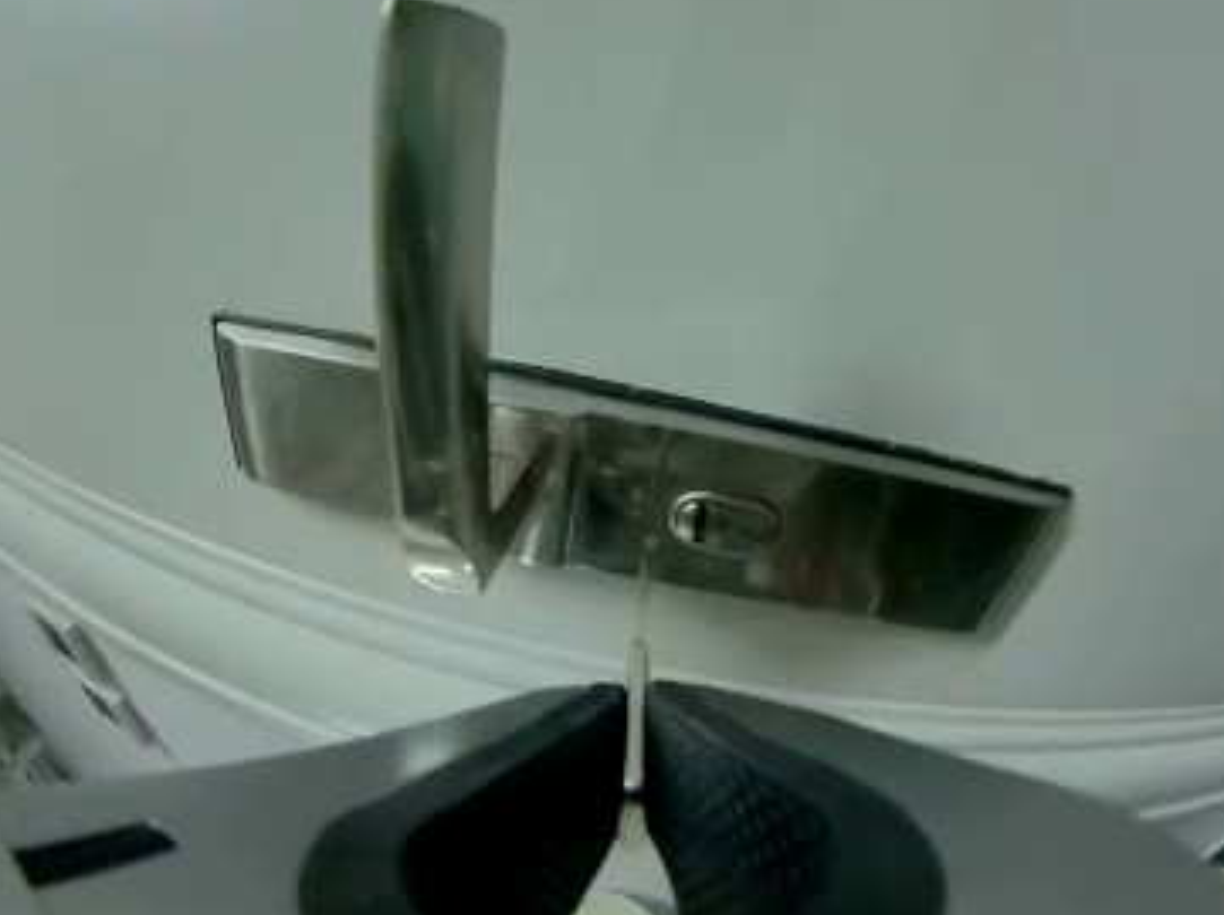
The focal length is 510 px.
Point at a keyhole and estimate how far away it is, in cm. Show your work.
Position in the image: (720, 523)
Endpoints: (666, 513), (778, 537)
Span in the image = √((778 − 666)² + (537 − 513)²) = 115 px
Actual span ≈ 3.9 cm
Distance = focal length × actual span ÷ span in the image = 510 × 3.9 ÷ 115 = 17.3 cm
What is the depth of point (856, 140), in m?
0.121
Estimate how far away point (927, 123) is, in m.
0.116
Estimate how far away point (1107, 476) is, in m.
0.150
